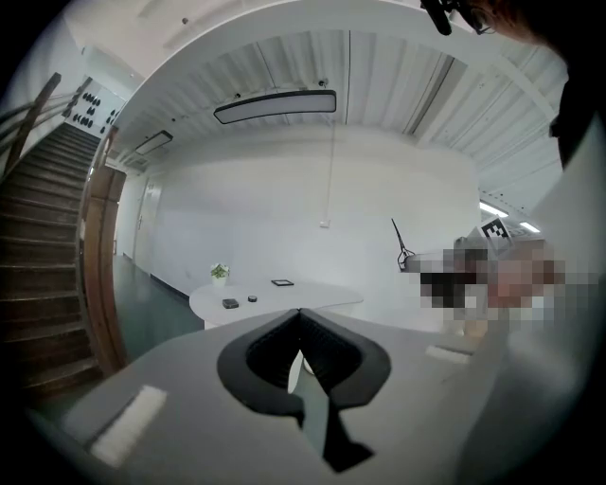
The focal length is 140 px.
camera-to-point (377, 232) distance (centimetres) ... 131
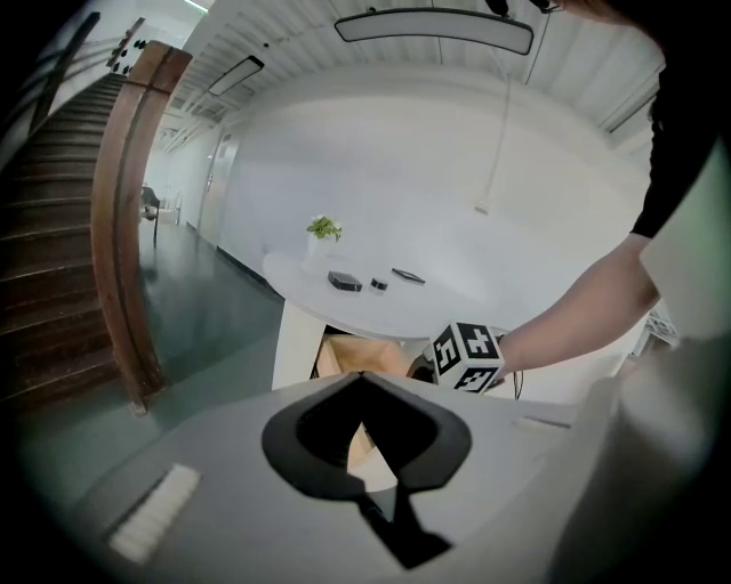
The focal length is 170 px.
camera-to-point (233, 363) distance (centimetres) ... 90
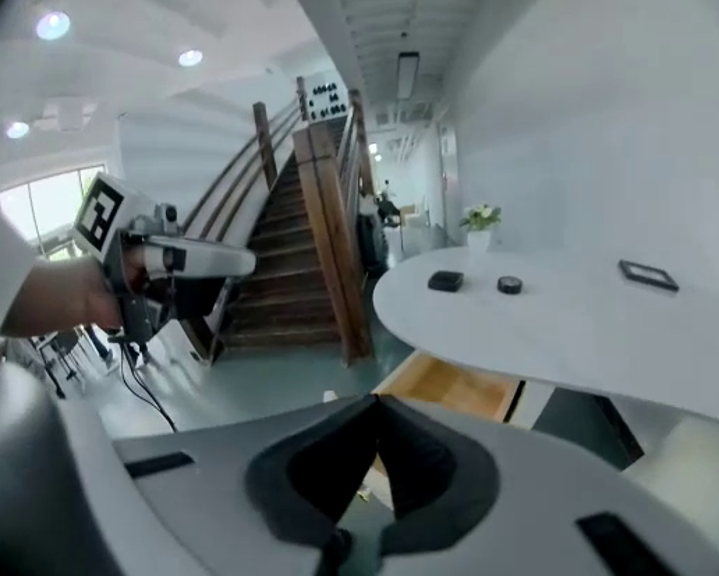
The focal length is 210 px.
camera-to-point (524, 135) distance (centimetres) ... 97
